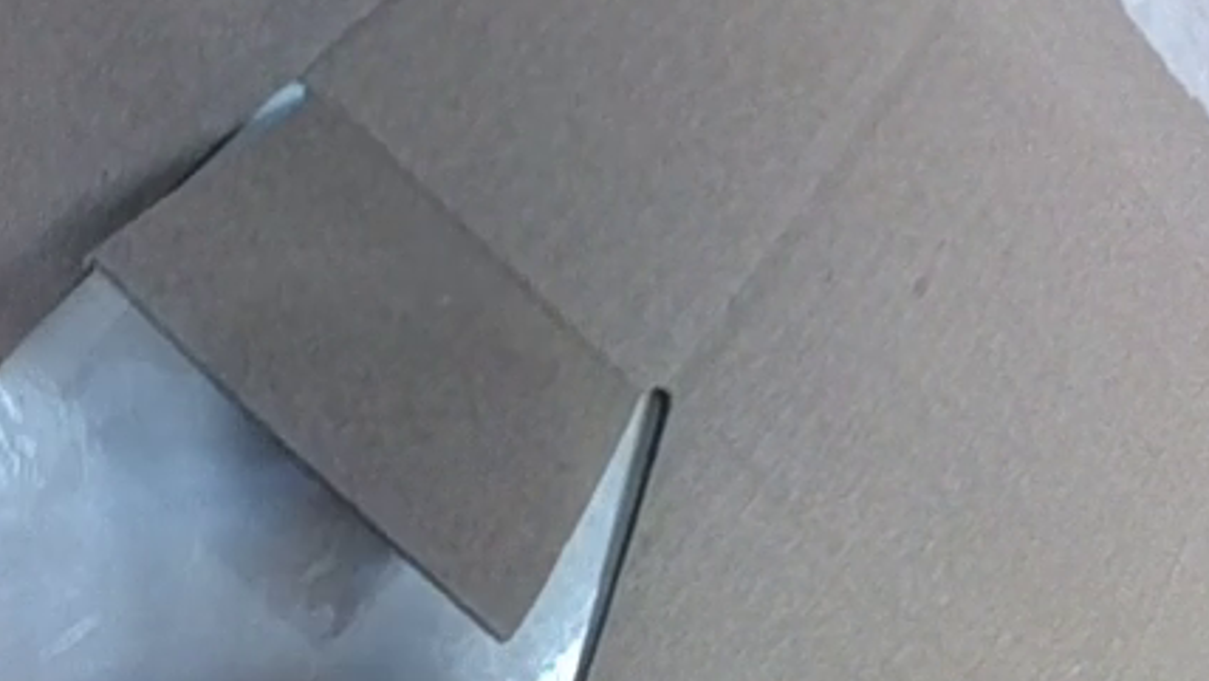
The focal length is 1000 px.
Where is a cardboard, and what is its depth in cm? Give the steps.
Pixel: (340, 306)
Edges: (203, 173), (571, 523)
Span in pixels = sqrt((571 - 203)^2 + (523 - 173)^2) = 508 px
Actual span: about 6.1 cm
Depth = focal length * actual span / span in pixels = 1000 * 6.1 / 508 = 12.0 cm
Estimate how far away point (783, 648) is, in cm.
12.5
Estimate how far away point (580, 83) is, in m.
0.133
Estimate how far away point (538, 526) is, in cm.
11.8
